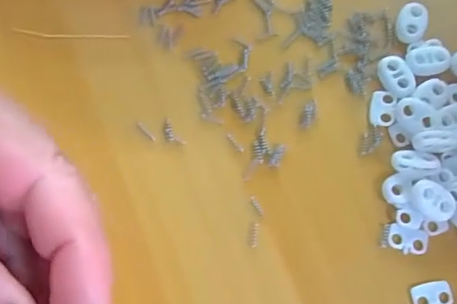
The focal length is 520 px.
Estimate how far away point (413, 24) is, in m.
0.27
